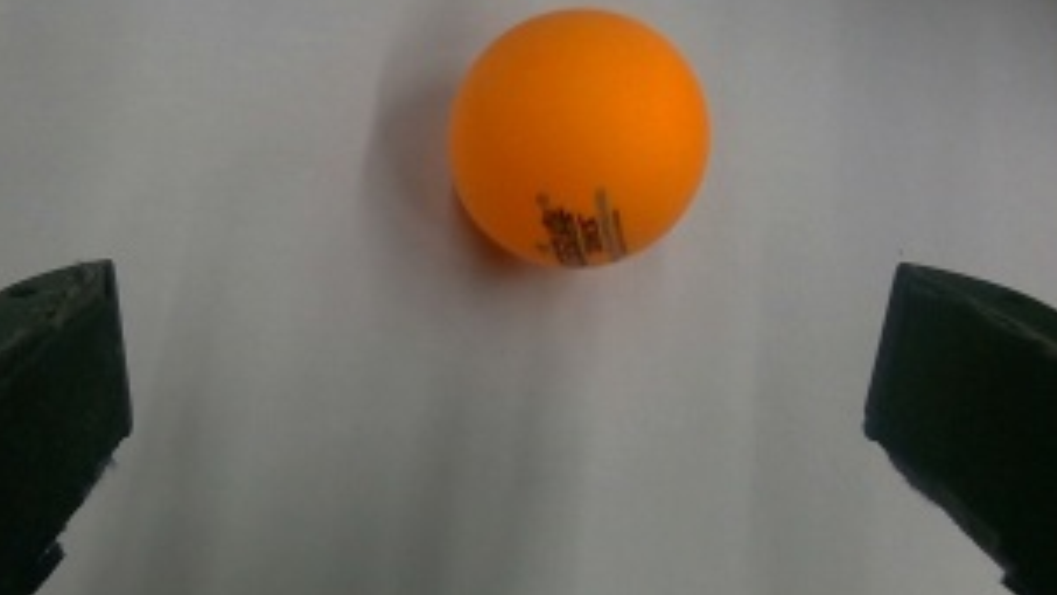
- How wide do my fingers need to spread to hold the orange ball seen at (x=575, y=113)? In cm, please. Format: JSON
- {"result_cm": 3.7}
